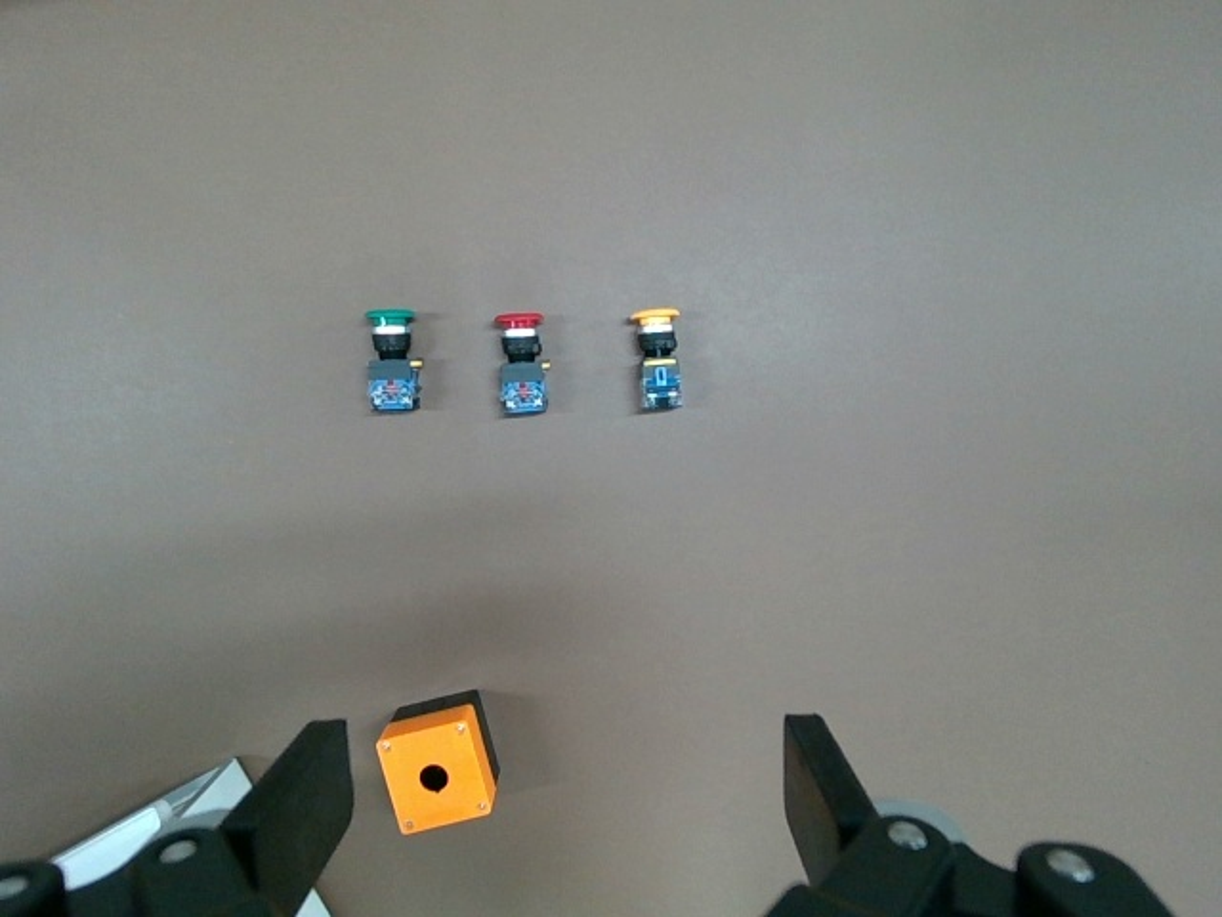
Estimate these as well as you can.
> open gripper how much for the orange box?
Probably around 8.6 centimeters.
